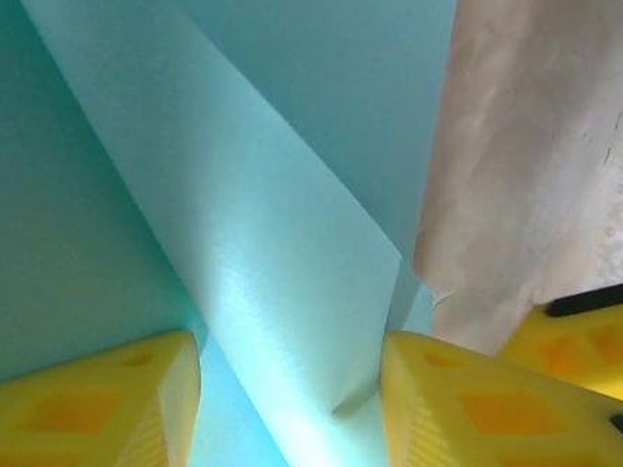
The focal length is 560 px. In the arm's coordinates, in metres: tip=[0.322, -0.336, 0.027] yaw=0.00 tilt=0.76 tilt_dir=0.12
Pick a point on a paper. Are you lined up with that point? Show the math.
Paper: at (305, 52)
Going straight down, the gripper lands at: (286, 357)
Gap right in the image ~ 0.012 m
Gap up in the image ~ 0.049 m
Image right, in the arm's axes = (cos(yaw), sin(yaw)) = (cos(0.00), sin(0.00)) = (1.000, 0.000)
Image up, in the arm's axes = (-sin(yaw), cos(yaw)) = (0.000, 1.000)
Move = gap right * image right + gap up * image up = 0.012 * (1.000, 0.000) + 0.049 * (0.000, 1.000) = (0.012, 0.049) m
Target = tip + move = (0.322, -0.336) + (0.012, 0.049) = (0.334, -0.287) m
Distance to move = sqrt(0.012**2 + 0.049**2) = 0.050 m
Lined up (within 0.02 m)? 0.050 >= 0.02, so no
